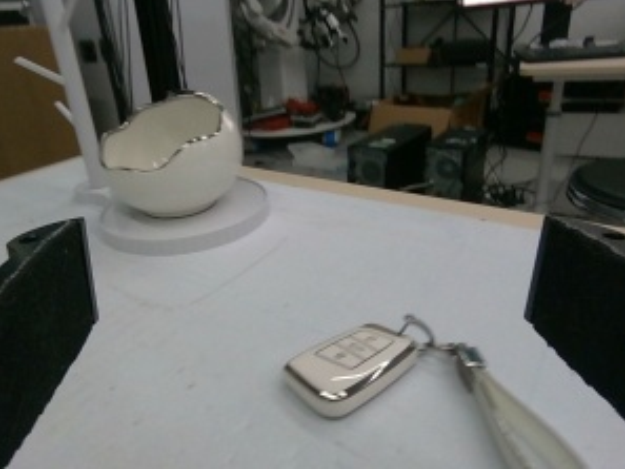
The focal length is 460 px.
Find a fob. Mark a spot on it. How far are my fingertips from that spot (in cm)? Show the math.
Where the fingertips would meet: at (296, 242), depth: about 11.2 cm
Fob: at (346, 369), depth: about 22.6 cm
Ahead = object depth - fingertip depth = 22.6 - 11.2 = 11.4 cm
Right of the fingertips: about 3.4 cm
Down from the fingertips: about 6.9 cm
Straight-line distance = sqrt(ahead^2 + right^2 + down^2) = sqrt(11.4^2 + 3.4^2 + 6.9^2) = 13.8 cm
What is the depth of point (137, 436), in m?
0.219
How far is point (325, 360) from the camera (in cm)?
23.2
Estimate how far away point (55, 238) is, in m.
0.080
